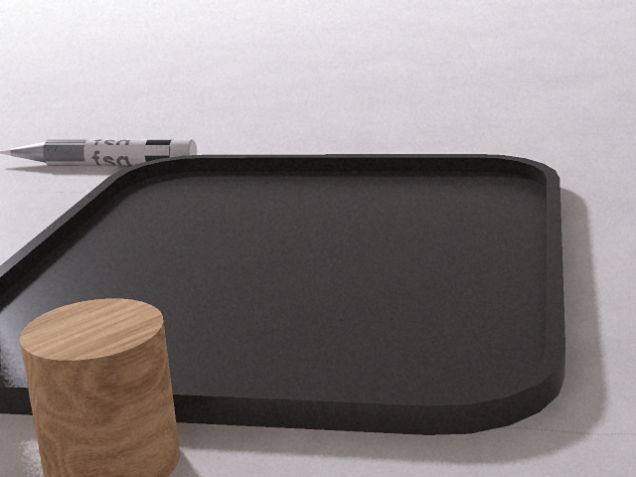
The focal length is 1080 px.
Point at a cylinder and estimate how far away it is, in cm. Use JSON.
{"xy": [101, 390], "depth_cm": 35.0}
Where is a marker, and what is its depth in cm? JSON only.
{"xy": [103, 151], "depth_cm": 73.3}
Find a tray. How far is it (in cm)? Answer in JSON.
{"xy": [320, 286], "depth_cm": 51.6}
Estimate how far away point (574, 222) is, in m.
0.586
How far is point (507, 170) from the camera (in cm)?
66.2
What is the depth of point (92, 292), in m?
0.527
